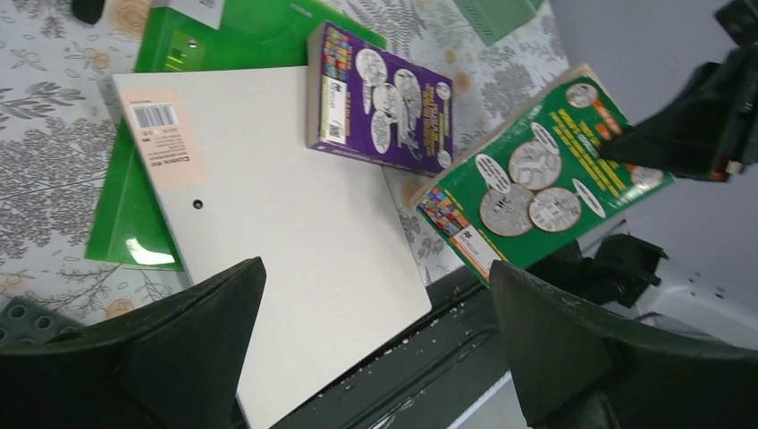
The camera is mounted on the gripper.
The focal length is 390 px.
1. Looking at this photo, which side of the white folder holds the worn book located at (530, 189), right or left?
right
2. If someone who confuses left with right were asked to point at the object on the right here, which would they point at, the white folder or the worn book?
the white folder
